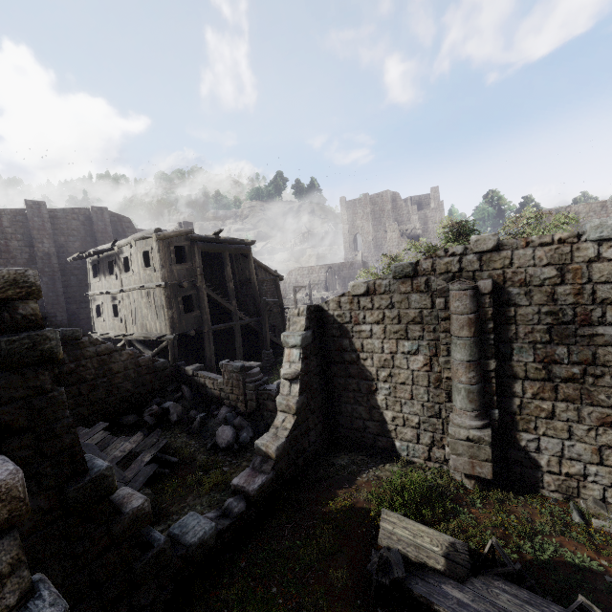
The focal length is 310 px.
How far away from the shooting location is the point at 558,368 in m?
7.41

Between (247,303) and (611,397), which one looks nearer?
(611,397)

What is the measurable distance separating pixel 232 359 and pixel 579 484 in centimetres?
1952

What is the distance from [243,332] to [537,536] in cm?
1974

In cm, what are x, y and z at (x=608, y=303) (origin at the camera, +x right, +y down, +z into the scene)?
(671, -5, 678)

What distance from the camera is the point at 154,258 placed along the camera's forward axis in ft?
54.6

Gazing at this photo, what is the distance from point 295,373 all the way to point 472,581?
6.07 metres

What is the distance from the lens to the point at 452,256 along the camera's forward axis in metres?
8.37

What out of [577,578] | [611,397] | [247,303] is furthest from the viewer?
[247,303]

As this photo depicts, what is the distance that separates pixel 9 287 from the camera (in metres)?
4.23

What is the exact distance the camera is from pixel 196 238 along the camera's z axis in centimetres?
1789

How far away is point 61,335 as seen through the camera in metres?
12.2

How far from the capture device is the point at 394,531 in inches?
264

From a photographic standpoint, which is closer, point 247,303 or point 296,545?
point 296,545

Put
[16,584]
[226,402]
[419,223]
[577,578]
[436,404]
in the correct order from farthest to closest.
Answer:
[419,223]
[226,402]
[436,404]
[577,578]
[16,584]

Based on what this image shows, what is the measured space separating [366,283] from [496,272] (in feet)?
11.5

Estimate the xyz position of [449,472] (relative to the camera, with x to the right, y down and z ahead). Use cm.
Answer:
(417, 483, 886)

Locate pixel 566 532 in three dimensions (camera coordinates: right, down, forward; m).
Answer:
(5.61, 4.87, 6.59)

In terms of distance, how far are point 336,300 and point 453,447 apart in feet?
17.8

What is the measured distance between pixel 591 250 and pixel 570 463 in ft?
16.9

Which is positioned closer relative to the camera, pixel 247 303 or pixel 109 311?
pixel 109 311

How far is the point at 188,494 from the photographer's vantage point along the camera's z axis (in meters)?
9.17

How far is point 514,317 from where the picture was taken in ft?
25.5
